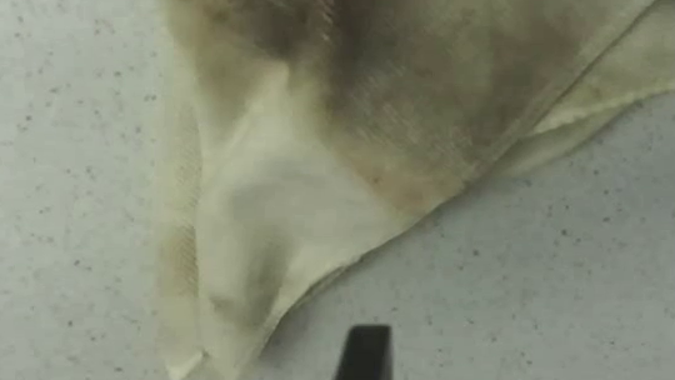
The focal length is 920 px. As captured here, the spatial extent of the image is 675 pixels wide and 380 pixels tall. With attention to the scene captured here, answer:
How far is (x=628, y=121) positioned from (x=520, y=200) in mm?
51

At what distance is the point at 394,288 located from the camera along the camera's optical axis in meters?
0.371

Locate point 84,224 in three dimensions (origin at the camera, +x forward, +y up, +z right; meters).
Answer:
(0.360, -0.013, -0.094)

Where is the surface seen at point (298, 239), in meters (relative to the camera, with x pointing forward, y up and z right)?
(0.317, -0.017, -0.013)

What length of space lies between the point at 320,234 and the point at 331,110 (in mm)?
49

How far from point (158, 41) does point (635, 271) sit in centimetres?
20.4

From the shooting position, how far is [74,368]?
39.4 cm

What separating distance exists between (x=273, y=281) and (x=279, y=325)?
0.055 meters

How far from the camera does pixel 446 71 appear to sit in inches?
10.99

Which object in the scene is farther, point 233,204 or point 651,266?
point 651,266

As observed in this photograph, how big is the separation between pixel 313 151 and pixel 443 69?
48 mm

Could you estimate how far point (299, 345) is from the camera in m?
0.385

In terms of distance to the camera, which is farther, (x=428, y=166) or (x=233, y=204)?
(x=233, y=204)

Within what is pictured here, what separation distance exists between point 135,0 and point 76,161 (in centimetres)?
6.6

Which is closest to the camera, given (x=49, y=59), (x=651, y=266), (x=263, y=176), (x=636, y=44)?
(x=636, y=44)

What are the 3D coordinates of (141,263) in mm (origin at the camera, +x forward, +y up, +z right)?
(368, -29, -75)

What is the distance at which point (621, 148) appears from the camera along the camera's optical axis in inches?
13.29

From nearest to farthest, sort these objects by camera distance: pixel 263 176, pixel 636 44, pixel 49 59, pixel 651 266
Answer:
1. pixel 636 44
2. pixel 263 176
3. pixel 49 59
4. pixel 651 266

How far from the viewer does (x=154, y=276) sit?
1.218ft

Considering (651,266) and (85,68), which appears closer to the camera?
(85,68)

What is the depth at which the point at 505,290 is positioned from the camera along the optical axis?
37.0 centimetres

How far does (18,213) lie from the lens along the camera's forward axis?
0.359 meters

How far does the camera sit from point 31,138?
0.344 meters
